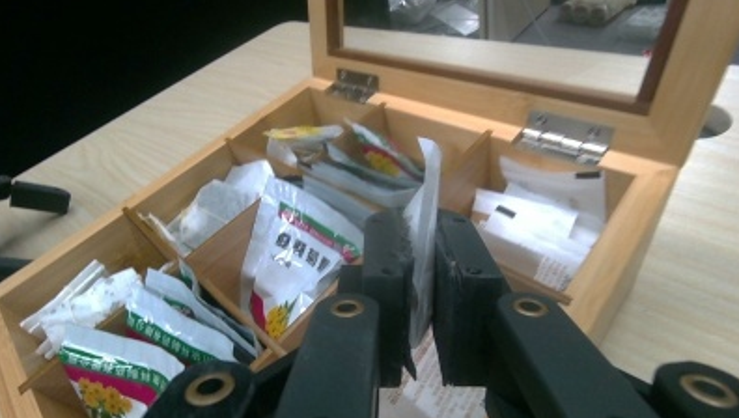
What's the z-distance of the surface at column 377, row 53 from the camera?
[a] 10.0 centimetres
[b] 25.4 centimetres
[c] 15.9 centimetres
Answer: [b]
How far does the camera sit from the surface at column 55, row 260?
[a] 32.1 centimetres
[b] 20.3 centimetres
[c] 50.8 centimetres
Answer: [b]
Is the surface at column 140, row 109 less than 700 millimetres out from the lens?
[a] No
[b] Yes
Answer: [b]
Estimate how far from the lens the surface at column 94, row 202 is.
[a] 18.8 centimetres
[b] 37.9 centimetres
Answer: [b]
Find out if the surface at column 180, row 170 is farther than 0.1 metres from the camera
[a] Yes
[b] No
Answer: [a]
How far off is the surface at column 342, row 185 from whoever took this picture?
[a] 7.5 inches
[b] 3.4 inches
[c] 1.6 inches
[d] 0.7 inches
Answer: [a]
